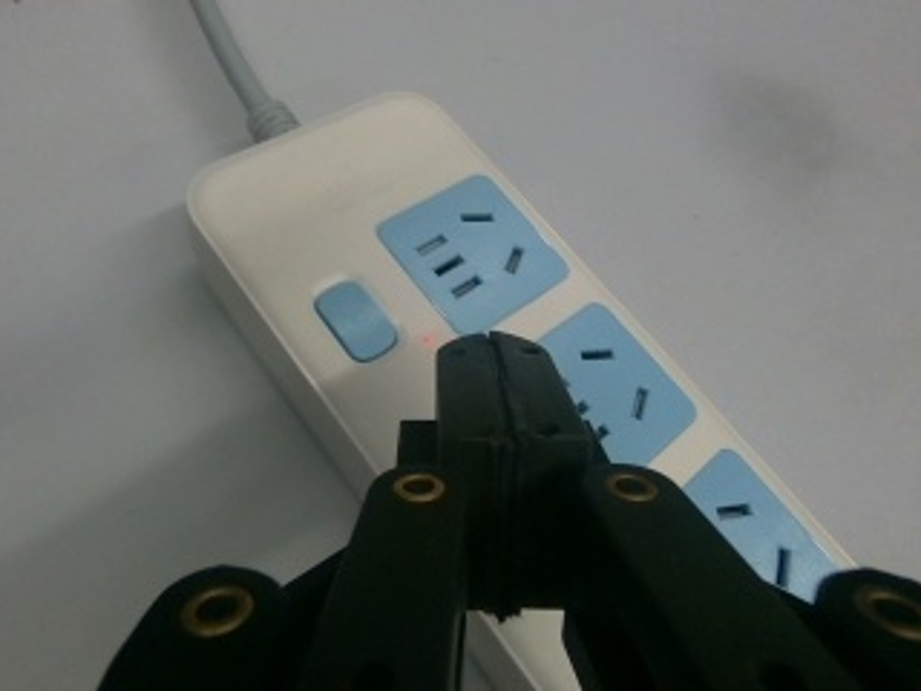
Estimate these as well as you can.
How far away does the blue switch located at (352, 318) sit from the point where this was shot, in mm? That's 130 mm.
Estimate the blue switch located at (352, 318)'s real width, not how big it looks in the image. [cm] About 1.2 cm across.
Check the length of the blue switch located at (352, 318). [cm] That's around 1.8 cm.
